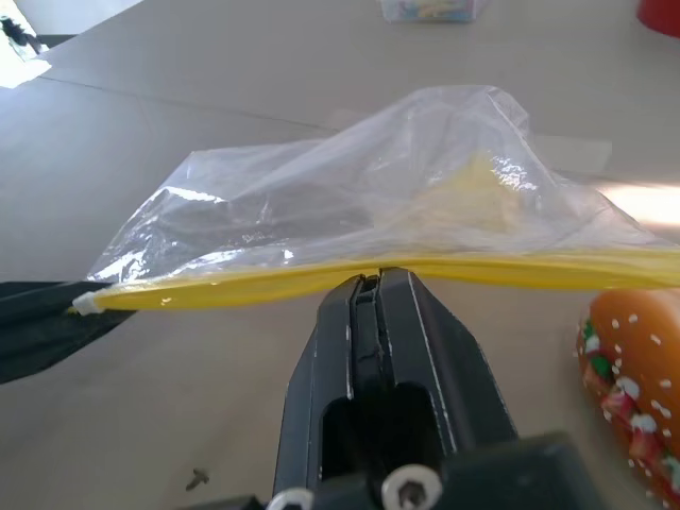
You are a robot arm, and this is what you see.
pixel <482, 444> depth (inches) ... 2.2
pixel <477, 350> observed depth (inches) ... 2.6
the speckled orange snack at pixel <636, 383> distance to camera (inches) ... 5.4
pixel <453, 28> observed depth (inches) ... 16.5
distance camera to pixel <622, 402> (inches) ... 5.6
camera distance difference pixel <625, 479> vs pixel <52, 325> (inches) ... 0.9
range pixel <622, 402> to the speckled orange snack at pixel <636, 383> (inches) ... 0.3
